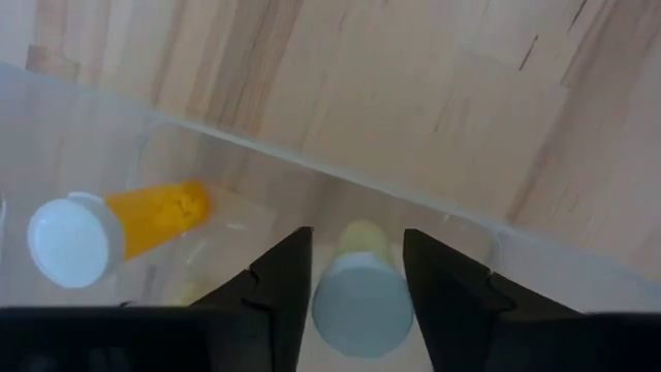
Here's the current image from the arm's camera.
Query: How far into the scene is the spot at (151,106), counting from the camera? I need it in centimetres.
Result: From the viewpoint of this photo, the spot at (151,106) is 15.0 centimeters away.
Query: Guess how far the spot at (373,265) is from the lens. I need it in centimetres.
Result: The spot at (373,265) is at a depth of 8.5 centimeters.
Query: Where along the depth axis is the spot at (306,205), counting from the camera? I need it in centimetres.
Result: The depth at the spot at (306,205) is 15.2 centimeters.
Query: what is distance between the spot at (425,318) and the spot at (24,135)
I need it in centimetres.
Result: From the spot at (425,318) to the spot at (24,135) it is 19.5 centimeters.
